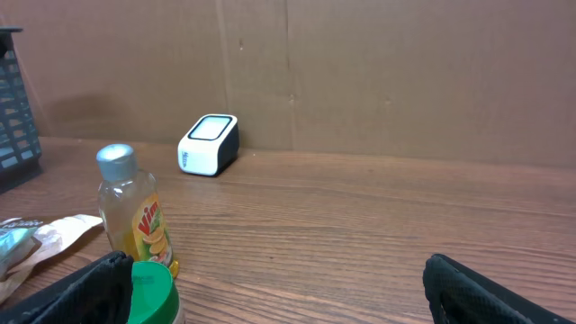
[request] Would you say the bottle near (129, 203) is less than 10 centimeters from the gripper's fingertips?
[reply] no
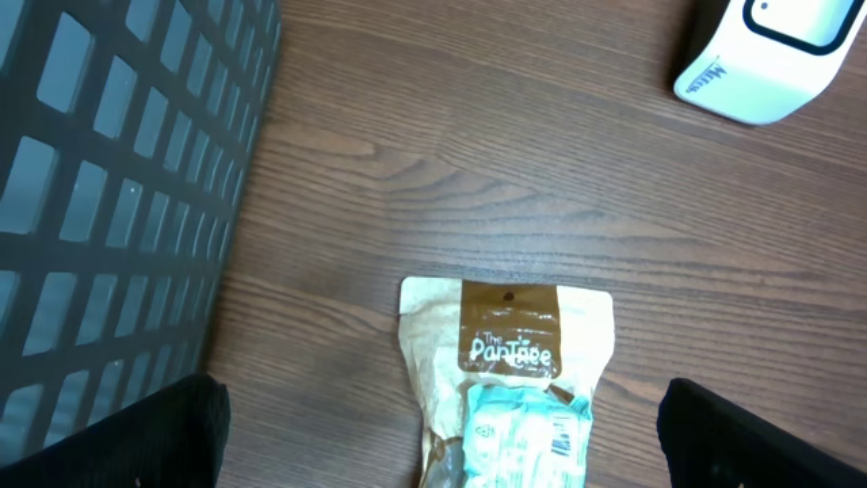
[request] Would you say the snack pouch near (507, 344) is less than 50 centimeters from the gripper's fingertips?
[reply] yes
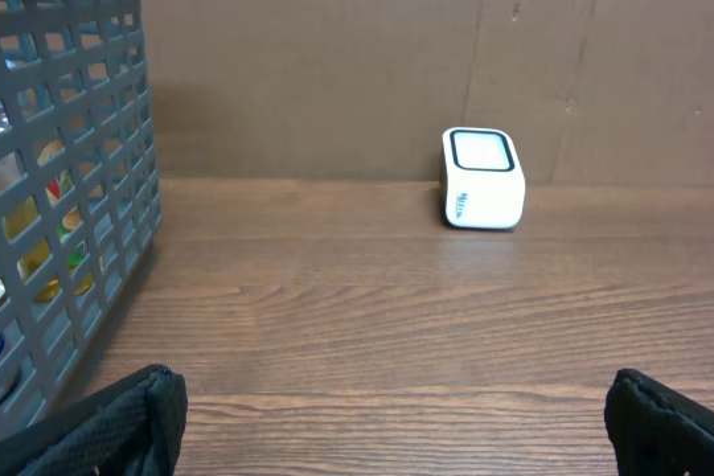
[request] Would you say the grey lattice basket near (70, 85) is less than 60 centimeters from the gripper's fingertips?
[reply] yes
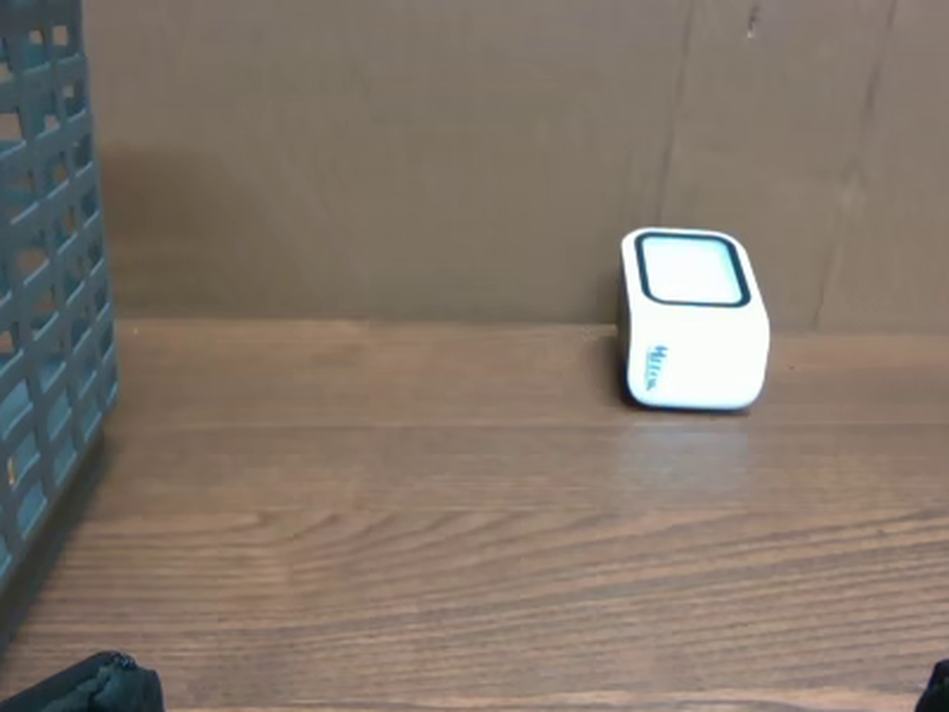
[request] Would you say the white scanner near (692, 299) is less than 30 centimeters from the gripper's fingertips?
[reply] no
